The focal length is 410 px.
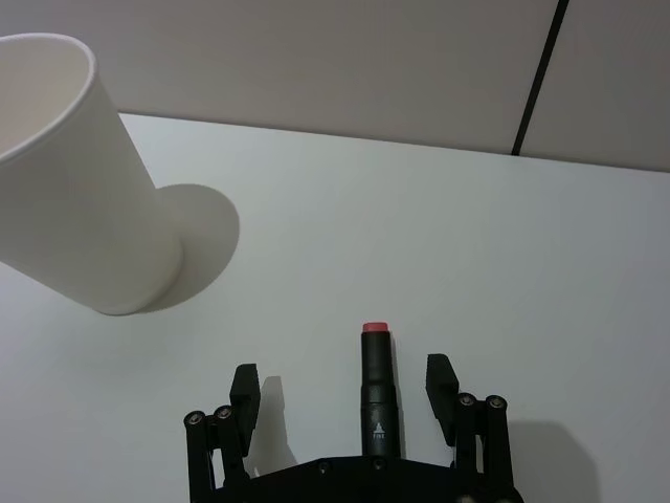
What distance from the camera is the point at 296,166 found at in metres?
0.26

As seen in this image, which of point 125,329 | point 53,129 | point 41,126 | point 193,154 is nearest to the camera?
point 53,129

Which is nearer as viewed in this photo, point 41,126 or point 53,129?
point 53,129

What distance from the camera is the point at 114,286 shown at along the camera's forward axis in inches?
7.73

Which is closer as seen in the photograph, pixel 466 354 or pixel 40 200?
pixel 40 200

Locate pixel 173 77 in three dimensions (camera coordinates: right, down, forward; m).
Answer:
(-0.113, -0.122, 0.286)

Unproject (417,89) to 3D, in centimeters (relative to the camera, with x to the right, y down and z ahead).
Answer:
(4.8, -9.4, 23.8)

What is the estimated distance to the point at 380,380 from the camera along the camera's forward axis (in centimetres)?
17.4

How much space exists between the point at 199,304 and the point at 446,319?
129 millimetres

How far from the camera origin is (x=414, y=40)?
0.21m

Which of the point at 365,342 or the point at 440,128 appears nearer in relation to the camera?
the point at 365,342

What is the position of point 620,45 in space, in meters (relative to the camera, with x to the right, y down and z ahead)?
(0.130, -0.094, 0.186)

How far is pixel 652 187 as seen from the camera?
0.22 metres

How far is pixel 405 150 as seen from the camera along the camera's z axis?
25.7cm

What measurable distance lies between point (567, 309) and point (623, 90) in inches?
4.43

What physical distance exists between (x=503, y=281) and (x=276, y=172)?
15.0cm

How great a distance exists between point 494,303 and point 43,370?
23.8 cm

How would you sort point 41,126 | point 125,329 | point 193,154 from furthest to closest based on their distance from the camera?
point 193,154
point 125,329
point 41,126

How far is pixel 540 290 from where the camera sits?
0.20m

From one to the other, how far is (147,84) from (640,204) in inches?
12.74

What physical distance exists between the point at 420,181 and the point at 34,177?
184 millimetres

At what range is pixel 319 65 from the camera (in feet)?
0.80

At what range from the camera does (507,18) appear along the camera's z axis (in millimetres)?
192
